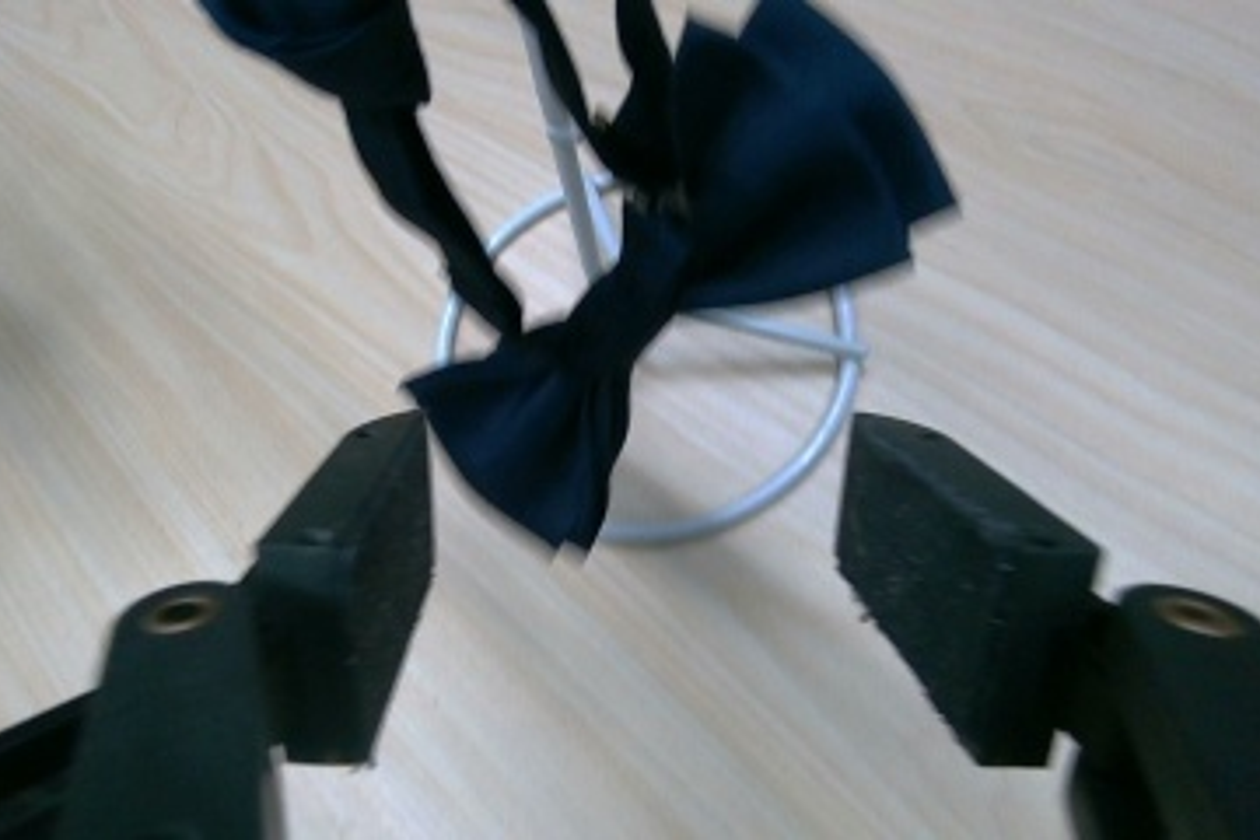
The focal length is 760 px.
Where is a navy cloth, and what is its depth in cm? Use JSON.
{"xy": [803, 183], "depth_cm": 13.2}
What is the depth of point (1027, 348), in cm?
22.6
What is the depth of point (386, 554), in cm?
7.8
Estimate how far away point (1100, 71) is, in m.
0.262
